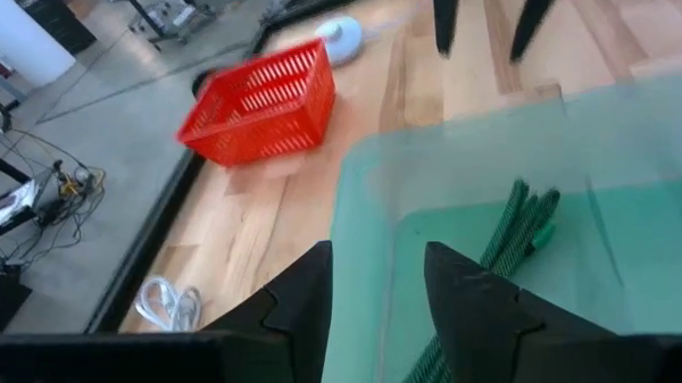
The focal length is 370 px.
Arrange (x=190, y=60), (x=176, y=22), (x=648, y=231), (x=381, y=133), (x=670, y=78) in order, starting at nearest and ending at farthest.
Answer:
1. (x=648, y=231)
2. (x=670, y=78)
3. (x=381, y=133)
4. (x=190, y=60)
5. (x=176, y=22)

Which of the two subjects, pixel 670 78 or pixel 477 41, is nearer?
pixel 670 78

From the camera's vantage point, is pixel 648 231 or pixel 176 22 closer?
pixel 648 231

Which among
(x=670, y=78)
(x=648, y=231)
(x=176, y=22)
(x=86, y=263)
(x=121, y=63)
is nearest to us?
(x=648, y=231)

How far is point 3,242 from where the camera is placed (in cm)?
255.0

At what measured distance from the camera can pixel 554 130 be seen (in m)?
0.250

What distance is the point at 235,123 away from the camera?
334 millimetres

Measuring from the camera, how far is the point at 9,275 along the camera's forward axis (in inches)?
84.97

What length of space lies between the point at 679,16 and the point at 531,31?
21.4cm

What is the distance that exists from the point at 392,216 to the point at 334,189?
63 mm

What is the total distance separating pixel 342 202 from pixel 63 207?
3.015 m

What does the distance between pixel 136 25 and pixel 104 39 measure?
630 mm

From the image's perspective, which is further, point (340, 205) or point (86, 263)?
point (86, 263)

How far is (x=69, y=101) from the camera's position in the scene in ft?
12.845

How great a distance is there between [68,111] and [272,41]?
419.9cm

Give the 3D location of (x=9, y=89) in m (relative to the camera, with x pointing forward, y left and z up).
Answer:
(4.383, 3.923, 1.211)

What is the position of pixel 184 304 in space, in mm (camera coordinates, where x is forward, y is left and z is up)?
(272, 116, -83)

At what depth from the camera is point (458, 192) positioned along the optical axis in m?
0.252

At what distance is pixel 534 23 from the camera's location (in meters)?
0.148

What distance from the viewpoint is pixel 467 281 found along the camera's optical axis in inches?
3.06

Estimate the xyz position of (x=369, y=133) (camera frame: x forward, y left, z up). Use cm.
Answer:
(33.2, -2.6, 5.2)

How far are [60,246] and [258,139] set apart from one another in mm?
2511

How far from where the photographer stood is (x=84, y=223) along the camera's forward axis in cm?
228.1
